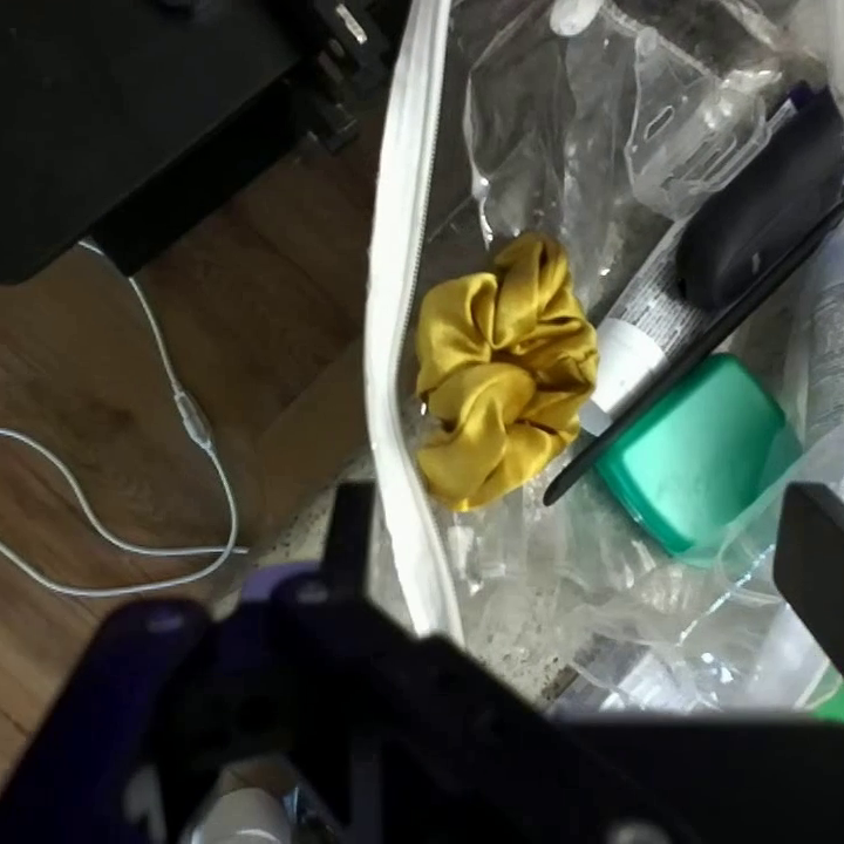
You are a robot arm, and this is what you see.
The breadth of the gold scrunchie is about six centimetres.
